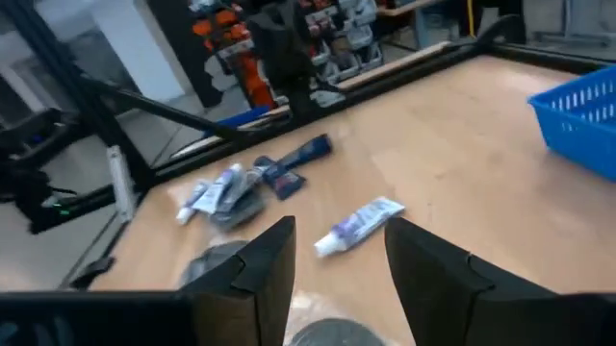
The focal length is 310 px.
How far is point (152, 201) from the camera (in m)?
0.575
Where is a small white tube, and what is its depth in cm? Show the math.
Pixel: (358, 226)
Edges: (317, 254), (395, 201)
Size in the image = √((395 − 317)² + (254 − 201)²) = 94 px
True size ≈ 9.8 cm
Distance = focal length × true size / size in the image = 310 × 9.8 / 94 = 32.3 cm
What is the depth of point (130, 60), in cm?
323.2
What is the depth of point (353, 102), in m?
0.618
